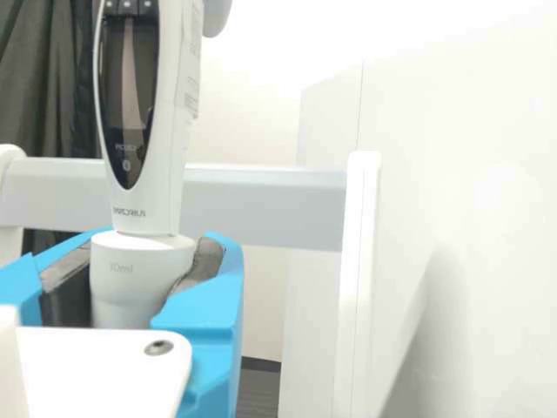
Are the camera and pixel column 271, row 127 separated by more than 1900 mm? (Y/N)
N
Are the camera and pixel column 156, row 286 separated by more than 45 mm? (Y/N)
Y
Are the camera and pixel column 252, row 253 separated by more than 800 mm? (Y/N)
Y
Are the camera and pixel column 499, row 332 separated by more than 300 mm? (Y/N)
N
